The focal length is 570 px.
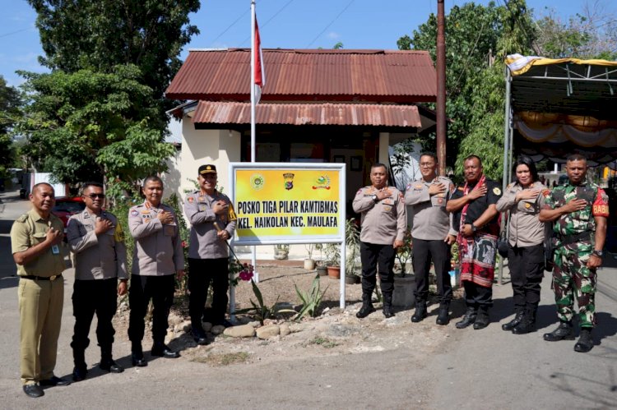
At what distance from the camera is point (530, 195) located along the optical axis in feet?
18.9

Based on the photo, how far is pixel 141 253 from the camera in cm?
524

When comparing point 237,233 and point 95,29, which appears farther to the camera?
point 95,29

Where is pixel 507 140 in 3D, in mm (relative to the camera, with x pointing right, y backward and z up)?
(2990, -8555, 978)

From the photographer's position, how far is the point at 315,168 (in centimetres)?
692

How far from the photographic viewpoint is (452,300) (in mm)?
7613

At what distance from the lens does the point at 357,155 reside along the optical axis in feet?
51.7

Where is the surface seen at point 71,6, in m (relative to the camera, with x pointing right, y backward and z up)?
(-9.39, -22.50, 7.85)

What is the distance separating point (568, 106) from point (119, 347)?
9510 mm

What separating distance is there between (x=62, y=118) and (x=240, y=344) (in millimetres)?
14707

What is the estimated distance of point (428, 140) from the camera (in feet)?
74.7

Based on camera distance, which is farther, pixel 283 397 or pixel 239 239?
pixel 239 239

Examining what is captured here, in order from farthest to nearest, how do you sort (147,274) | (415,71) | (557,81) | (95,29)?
(95,29) → (415,71) → (557,81) → (147,274)

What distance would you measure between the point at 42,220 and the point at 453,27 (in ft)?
71.0

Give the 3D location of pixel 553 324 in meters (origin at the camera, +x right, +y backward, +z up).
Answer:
(2.68, -6.23, -1.32)

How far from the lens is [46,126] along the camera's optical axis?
17641mm

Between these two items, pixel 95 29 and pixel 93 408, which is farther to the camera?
pixel 95 29

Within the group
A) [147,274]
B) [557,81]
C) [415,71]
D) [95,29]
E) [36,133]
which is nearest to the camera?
[147,274]

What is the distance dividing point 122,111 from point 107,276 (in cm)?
1551

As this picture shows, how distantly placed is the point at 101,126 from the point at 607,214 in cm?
1565

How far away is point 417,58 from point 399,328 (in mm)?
9654

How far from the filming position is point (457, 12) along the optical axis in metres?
24.1

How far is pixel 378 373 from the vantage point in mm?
4953
